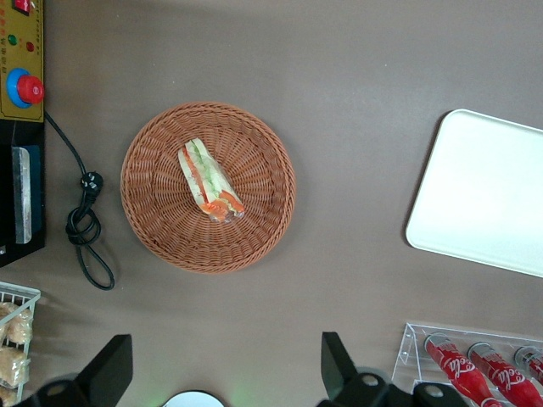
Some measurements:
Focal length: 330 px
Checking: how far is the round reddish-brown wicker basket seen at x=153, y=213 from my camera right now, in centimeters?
58.9 cm.
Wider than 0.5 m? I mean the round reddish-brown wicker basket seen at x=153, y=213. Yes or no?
No.
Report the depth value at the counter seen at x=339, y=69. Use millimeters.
577 mm.
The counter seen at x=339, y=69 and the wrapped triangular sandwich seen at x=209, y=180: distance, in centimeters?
30.3 cm.
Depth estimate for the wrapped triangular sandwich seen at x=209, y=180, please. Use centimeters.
50.2 cm.
